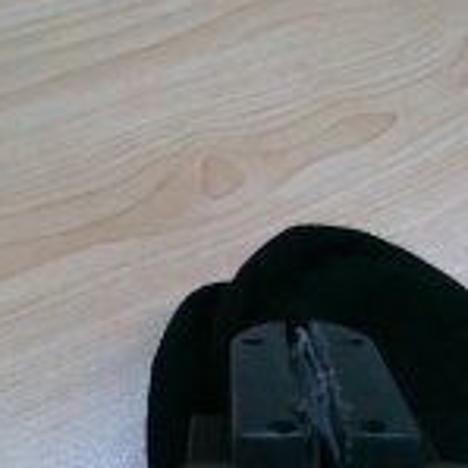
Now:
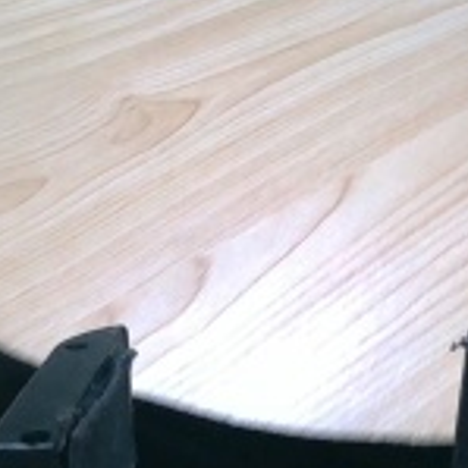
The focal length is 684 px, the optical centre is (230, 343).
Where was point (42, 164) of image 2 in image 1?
[389, 99]
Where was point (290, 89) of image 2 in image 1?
out of view
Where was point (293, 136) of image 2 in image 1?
out of view
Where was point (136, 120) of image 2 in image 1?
out of view
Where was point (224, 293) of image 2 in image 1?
out of view
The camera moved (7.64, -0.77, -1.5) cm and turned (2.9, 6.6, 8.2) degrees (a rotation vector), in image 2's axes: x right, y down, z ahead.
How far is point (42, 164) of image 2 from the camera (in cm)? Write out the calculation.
Match in image 1: (389, 99)
Lens distortion: small
With the camera's turn undone = (389, 99) rotated by (-2.9, -6.6, -8.2) degrees = (274, 127)
Shift in x = 274 - 42 = 232 px
Pixels from centre = 274 - 230 = 44 px
Depth = (focal length · move right - pixels from centre · move ahead) / shift = (684 · 7.64 - 44 · (-1.5)) / 232 = (5225.76 - (-66)) / 232 = 5291.76 / 232 = 22.8 cm
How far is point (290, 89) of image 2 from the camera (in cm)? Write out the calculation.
Match in image 1: out of view, so can't triangulate
Depth by eye ≈ 26.2 cm
